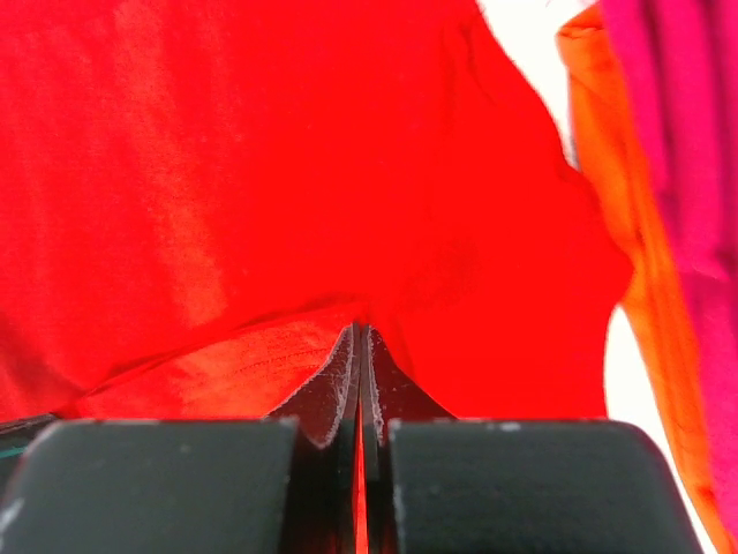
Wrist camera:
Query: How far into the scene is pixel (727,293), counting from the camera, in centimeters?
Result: 11.0 centimeters
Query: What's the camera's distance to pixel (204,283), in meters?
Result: 0.181 meters
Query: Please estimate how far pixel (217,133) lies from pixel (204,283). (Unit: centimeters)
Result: 5.9 centimeters
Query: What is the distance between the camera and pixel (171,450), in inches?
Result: 1.3 inches
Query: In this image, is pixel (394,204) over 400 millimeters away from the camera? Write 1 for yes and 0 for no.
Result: 0
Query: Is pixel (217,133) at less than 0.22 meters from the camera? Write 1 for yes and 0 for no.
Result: 1
